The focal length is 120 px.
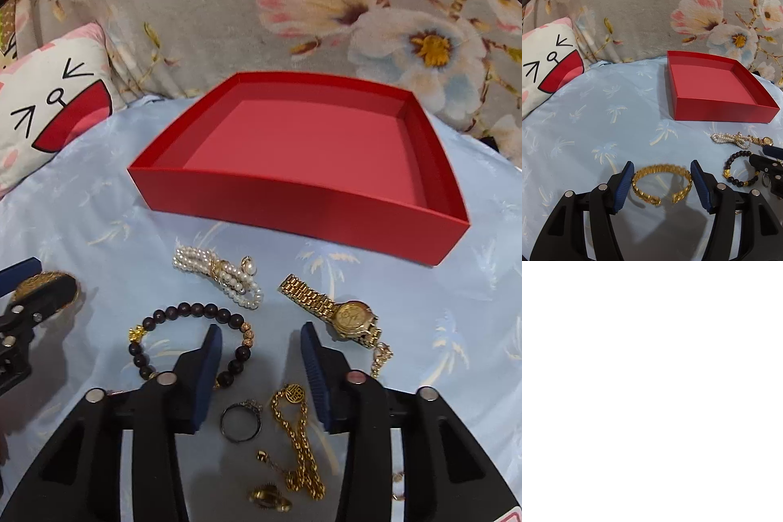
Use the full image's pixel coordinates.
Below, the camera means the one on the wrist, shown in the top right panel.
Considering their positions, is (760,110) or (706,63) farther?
(706,63)

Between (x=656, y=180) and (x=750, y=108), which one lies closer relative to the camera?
(x=656, y=180)

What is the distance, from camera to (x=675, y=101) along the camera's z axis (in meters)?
0.184

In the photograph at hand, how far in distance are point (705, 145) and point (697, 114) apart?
5.3 centimetres

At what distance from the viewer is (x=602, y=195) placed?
0.066 meters

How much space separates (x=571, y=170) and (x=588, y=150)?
0.039m

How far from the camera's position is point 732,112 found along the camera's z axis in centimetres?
17.8

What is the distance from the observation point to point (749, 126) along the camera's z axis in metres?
0.189

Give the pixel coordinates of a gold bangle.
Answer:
[661,170]

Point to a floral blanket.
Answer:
[721,30]

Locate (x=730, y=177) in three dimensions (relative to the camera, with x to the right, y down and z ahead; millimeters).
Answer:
(95, 59, 122)

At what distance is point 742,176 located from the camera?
12.5 cm

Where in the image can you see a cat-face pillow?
(540, 76)

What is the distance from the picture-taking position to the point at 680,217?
0.100 m

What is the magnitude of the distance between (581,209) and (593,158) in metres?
0.094

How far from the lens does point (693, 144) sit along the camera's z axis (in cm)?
16.6

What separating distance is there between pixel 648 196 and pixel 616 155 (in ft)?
0.235

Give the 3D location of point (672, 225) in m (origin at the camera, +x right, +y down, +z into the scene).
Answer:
(0.018, 0.094, 0.094)

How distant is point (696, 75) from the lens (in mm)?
298

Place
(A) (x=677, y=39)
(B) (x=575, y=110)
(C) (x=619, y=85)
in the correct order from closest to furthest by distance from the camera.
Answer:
1. (B) (x=575, y=110)
2. (C) (x=619, y=85)
3. (A) (x=677, y=39)
